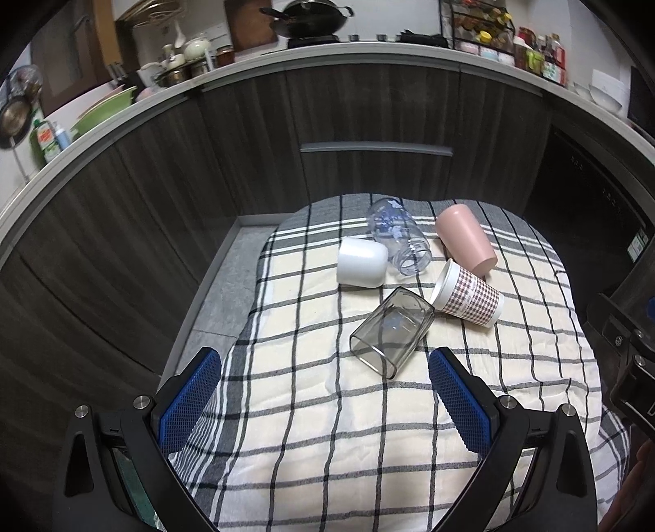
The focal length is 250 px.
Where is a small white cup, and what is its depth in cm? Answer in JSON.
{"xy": [362, 259], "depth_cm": 32.7}
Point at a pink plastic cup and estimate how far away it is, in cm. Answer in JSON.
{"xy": [460, 231], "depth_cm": 34.2}
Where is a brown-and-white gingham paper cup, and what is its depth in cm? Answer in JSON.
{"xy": [460, 294], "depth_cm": 27.9}
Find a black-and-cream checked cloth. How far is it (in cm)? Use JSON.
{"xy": [301, 440], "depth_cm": 24.2}
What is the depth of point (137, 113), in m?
0.467
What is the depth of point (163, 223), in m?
0.705
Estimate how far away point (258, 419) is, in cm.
26.1
